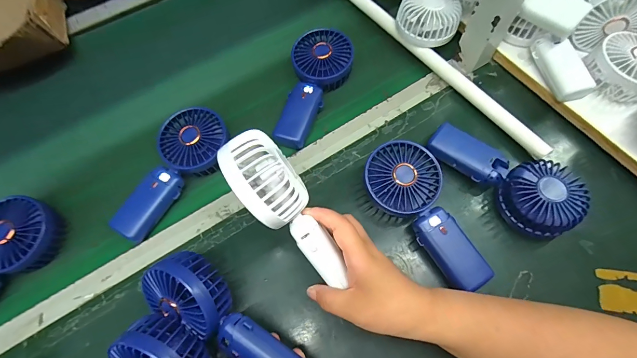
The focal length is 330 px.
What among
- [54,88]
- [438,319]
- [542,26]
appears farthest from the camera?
[54,88]

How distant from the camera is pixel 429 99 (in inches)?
18.34

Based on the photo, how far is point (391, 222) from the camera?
1.334 ft

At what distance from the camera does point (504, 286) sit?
0.375 m

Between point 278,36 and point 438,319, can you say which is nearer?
point 438,319

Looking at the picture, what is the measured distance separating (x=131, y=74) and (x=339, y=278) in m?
0.497

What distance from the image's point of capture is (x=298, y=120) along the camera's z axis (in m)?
0.446

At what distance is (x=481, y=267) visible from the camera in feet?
1.159

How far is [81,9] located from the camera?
0.585m

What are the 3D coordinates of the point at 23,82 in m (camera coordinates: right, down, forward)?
(-0.463, -0.151, 0.525)

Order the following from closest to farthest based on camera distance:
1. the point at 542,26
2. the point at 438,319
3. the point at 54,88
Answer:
1. the point at 438,319
2. the point at 542,26
3. the point at 54,88

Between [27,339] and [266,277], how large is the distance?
10.18 inches

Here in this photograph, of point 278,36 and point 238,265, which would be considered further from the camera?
point 278,36

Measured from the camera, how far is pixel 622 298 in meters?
0.361

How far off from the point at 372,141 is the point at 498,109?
168 mm

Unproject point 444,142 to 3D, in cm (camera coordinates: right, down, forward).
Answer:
(15.5, -4.5, 41.0)

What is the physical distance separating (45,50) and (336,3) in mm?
460

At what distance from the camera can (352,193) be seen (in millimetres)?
417

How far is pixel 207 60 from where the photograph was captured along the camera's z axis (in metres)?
0.570

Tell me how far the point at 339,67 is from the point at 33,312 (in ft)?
1.545

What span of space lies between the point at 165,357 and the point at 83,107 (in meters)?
0.473

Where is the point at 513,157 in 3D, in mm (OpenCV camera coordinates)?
(258, -28, 440)

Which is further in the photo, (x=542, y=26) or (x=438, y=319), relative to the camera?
(x=542, y=26)
